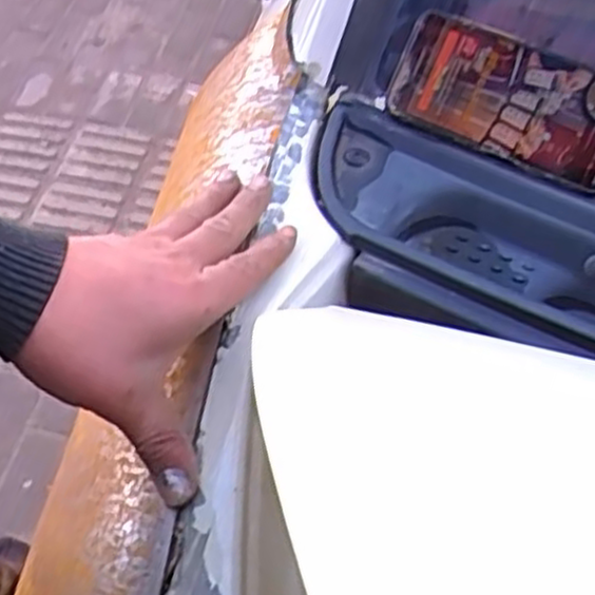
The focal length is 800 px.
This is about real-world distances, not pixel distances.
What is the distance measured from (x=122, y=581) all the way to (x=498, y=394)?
220 mm

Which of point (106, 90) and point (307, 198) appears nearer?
point (307, 198)

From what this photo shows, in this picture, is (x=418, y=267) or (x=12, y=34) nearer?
(x=418, y=267)

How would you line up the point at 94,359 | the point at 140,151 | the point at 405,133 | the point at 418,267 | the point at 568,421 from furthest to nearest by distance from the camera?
the point at 140,151 > the point at 405,133 > the point at 418,267 > the point at 568,421 > the point at 94,359

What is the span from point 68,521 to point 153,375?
0.384 feet

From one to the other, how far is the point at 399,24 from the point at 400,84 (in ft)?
0.157

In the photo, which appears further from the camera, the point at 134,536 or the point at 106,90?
the point at 106,90

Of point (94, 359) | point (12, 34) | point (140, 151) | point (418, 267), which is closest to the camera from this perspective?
point (94, 359)

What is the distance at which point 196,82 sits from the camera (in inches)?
81.92

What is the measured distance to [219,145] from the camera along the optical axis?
22.57 inches

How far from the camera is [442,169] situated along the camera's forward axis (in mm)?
532

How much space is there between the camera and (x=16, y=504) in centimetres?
144.9

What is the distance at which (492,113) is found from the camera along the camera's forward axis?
51.9 centimetres

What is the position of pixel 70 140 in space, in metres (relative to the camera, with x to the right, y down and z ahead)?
(-0.547, -0.380, 1.981)

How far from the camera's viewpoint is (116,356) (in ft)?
1.290

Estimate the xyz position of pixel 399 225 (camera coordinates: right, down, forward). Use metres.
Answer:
(0.066, -0.047, 0.514)

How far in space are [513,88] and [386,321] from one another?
0.180 meters

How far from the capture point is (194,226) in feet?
1.567

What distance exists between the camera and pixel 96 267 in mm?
402

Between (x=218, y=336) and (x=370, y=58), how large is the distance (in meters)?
0.239

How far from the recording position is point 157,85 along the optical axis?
6.795 feet

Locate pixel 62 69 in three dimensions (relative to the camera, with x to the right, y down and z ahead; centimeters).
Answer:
(-61.1, -59.8, 214.2)
